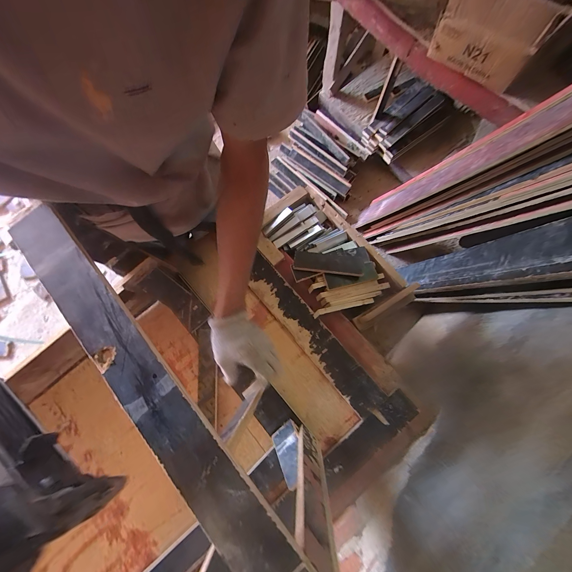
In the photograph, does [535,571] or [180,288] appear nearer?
[535,571]

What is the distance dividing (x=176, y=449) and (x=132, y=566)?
2.097 ft

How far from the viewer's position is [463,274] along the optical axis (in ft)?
2.543

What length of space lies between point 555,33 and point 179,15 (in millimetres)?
921

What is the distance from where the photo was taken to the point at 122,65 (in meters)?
0.170

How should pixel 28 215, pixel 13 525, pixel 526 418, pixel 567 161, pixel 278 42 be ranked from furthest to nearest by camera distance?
pixel 567 161
pixel 526 418
pixel 28 215
pixel 278 42
pixel 13 525

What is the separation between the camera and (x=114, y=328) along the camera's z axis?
306 millimetres

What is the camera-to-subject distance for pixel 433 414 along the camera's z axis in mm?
607

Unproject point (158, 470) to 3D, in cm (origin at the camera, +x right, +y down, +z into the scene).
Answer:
(-33.4, 48.3, 67.1)

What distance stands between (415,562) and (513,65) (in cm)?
110.6

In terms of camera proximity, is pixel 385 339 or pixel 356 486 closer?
pixel 356 486

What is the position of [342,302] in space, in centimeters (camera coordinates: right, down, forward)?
(14.0, 4.1, 64.1)

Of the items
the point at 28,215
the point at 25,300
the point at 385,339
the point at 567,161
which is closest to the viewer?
the point at 28,215

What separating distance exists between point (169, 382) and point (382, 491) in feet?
1.806

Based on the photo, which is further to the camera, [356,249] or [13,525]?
[356,249]

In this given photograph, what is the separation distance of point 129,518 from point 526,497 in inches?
31.96

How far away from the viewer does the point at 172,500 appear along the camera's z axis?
643 mm

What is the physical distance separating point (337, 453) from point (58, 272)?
0.659m

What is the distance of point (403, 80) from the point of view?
4.192ft

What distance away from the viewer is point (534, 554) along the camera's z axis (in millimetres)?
302

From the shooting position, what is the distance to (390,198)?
1098 millimetres

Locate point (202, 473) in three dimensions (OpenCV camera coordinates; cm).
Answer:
(-8.8, 19.6, 26.9)

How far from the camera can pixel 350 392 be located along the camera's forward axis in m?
0.626
